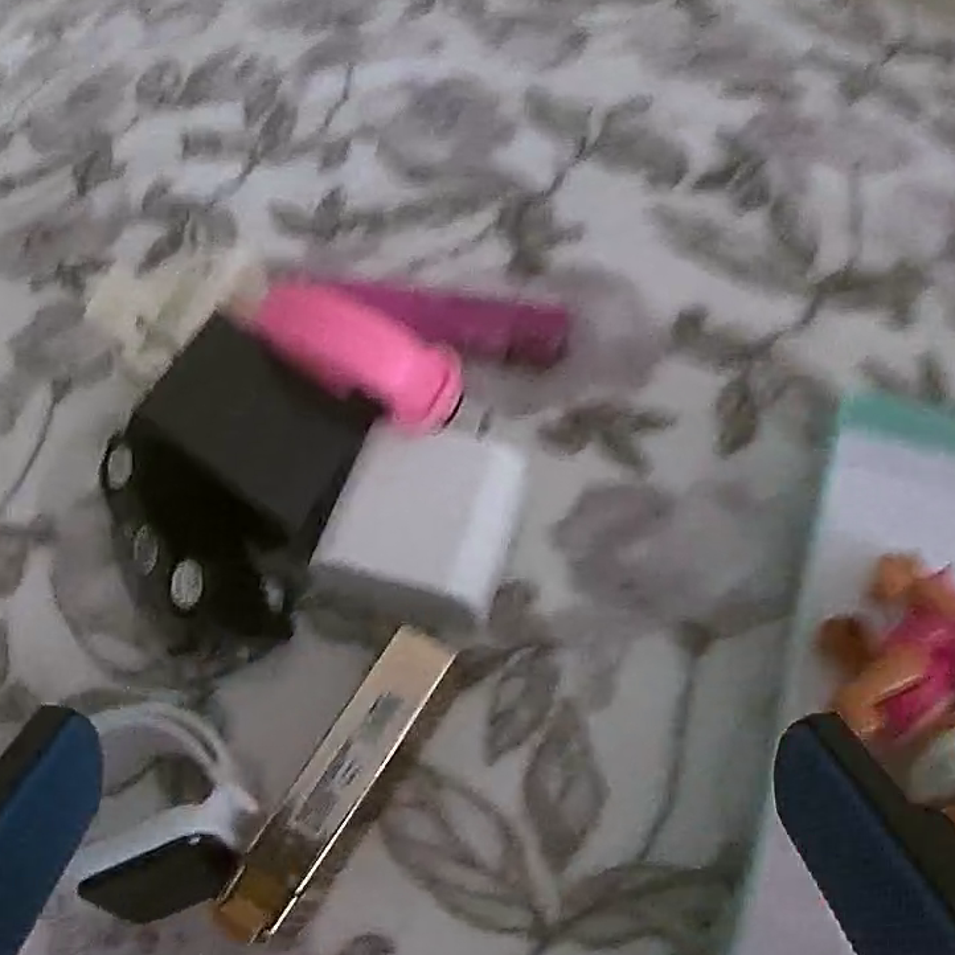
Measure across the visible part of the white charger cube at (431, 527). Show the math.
Actual size ≈ 4.3 cm
Edges: (340, 495), (508, 555)
Size in the image = √((508 - 340)² + (555 - 495)²) = 178 px
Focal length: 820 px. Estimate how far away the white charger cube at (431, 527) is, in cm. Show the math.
Distance = focal length · actual size / size in the image = 820 · 4.3 / 178 = 19.8 cm
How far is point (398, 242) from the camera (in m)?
0.28
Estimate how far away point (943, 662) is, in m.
0.15
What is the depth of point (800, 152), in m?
0.28
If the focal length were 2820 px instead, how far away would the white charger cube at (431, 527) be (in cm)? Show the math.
Distance = focal length · actual size / size in the image = 2820 · 4.3 / 178 = 68.1 cm
